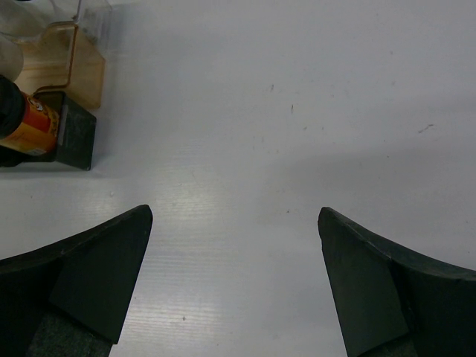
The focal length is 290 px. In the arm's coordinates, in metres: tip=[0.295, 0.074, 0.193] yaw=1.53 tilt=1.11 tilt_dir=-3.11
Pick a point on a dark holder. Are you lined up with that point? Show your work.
Dark holder: pixel (73, 152)
Where the gripper would land if it went straight down: (264, 231)
Offset right in the image ≈ -0.214 m
Offset up in the image ≈ 0.087 m
Image right, in the arm's axes = (cos(yaw), sin(yaw)) = (cos(1.53), sin(1.53)) = (0.041, 0.999)
Image up, in the arm's axes = (-sin(yaw), cos(yaw)) = (-0.999, 0.041)
Move = offset right * image right + offset up * image up = -0.214 * (0.041, 0.999) + 0.087 * (-0.999, 0.041) = (-0.096, -0.210) m
New position = tip + move = (0.295, 0.074) + (-0.096, -0.210) = (0.199, -0.136) m
Distance to move = sqrt((-0.096)^2 + (-0.210)^2) = 0.231 m
Lined up (within 0.02 m)? 0.231 >= 0.02, so no
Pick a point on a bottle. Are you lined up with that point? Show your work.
Bottle: pixel (28, 123)
Where the gripper would land if it went straight down: (264, 231)
Offset right in the image ≈ -0.216 m
Offset up in the image ≈ 0.097 m
Image right, in the arm's axes = (cos(yaw), sin(yaw)) = (cos(1.53), sin(1.53)) = (0.041, 0.999)
Image up, in the arm's axes = (-sin(yaw), cos(yaw)) = (-0.999, 0.041)
Move = offset right * image right + offset up * image up = -0.216 * (0.041, 0.999) + 0.097 * (-0.999, 0.041) = (-0.106, -0.212) m
New position = tip + move = (0.295, 0.074) + (-0.106, -0.212) = (0.189, -0.138) m
Distance to move = sqrt((-0.106)^2 + (-0.212)^2) = 0.237 m
Lined up (within 0.02 m)? 0.237 >= 0.02, so no
